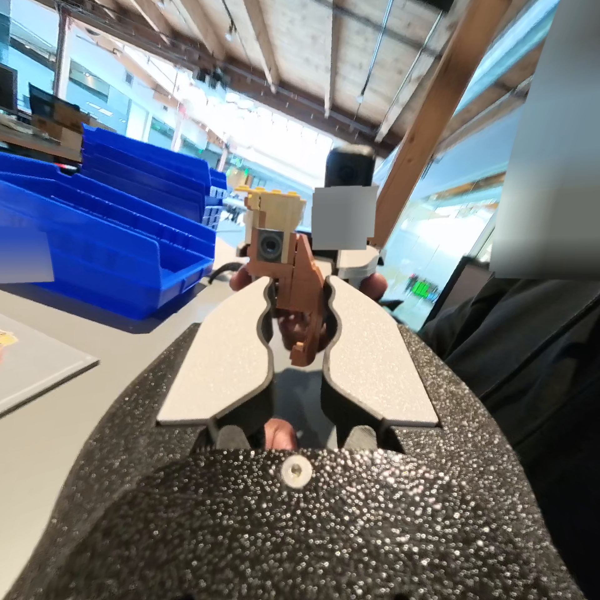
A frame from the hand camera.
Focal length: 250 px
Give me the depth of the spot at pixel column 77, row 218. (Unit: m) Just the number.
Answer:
0.250
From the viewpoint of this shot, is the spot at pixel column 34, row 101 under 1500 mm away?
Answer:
No.
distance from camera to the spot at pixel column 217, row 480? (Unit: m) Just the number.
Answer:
0.048
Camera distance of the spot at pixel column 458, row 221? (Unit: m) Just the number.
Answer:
3.892
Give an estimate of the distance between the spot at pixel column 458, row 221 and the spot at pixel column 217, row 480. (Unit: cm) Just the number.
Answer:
474.0
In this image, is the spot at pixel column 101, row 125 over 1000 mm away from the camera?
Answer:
Yes.
